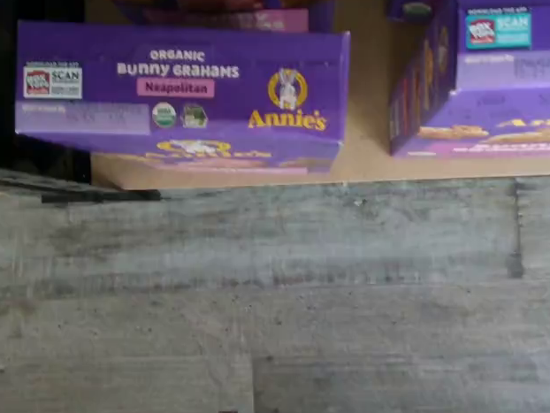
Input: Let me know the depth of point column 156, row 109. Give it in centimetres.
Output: about 21.8 cm
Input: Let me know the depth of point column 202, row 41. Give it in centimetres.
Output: about 21.7 cm
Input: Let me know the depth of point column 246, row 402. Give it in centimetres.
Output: about 47.9 cm
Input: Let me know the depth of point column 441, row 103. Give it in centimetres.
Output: about 23.5 cm
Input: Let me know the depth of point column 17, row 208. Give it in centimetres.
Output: about 51.1 cm
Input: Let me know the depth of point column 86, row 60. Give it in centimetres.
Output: about 22.0 cm
